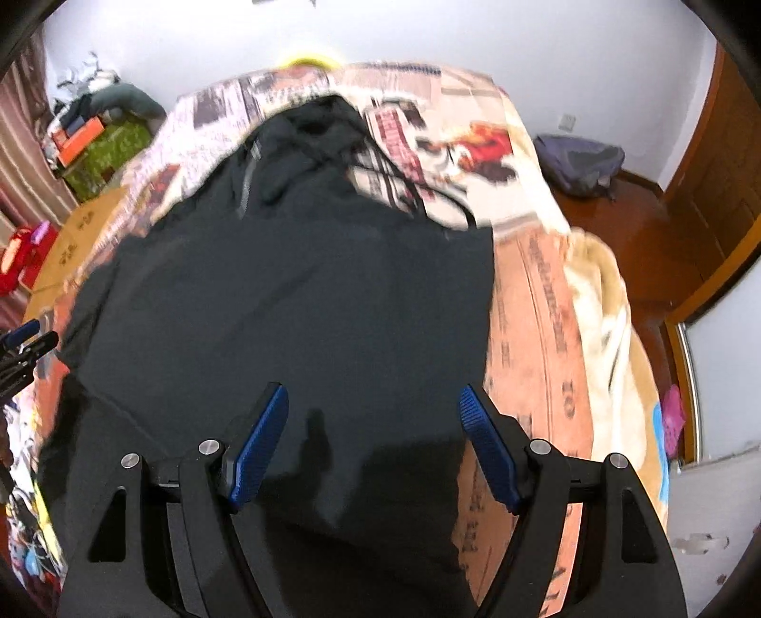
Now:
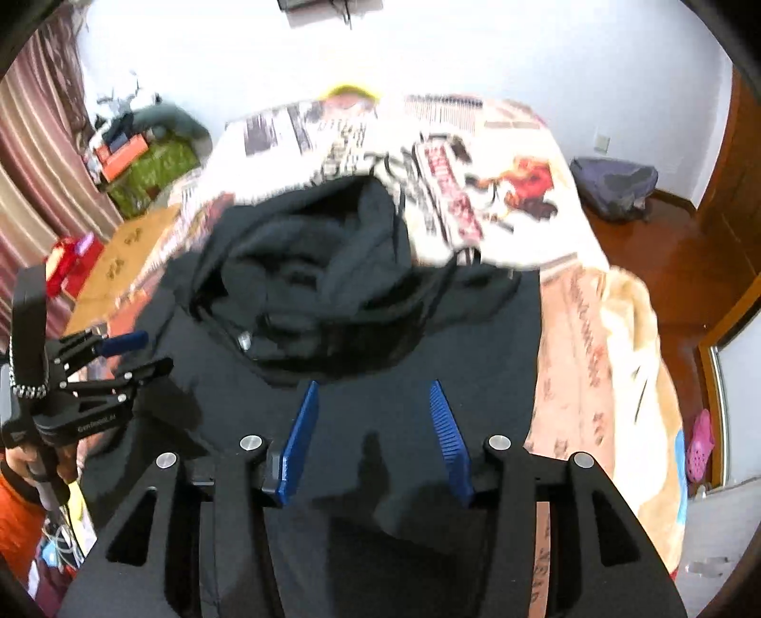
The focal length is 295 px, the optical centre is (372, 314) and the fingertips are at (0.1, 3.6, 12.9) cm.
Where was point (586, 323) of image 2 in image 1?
[548, 283]
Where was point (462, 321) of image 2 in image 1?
[407, 282]
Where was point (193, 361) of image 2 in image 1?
[137, 340]
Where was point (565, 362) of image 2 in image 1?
[525, 325]
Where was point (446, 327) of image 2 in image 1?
[392, 290]
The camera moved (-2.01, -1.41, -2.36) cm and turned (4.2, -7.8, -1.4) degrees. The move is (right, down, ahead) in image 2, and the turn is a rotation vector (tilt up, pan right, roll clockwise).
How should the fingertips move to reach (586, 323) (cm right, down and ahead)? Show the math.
Same point in image 1: (548, 283)
Lens distortion: too large to triangulate
Depth ≈ 20.0 cm
Right of the camera ≈ 18.0 cm
Down from the camera ≈ 0.7 cm
From the fingertips = (right, down, depth) - fingertips = (18.0, 0.7, 20.0) - (0.1, 3.6, 12.9) = (17.9, -2.9, 7.1) cm
Between the fingers? no
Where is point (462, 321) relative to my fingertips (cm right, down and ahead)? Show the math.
Same point in image 1: (407, 282)
Lens distortion: too large to triangulate
Depth ≈ 22.6 cm
Right of the camera ≈ 7.1 cm
Down from the camera ≈ 0.5 cm
From the fingertips = (right, down, depth) - fingertips = (7.1, 0.5, 22.6) - (0.1, 3.6, 12.9) = (7.0, -3.1, 9.7) cm
Between the fingers? no
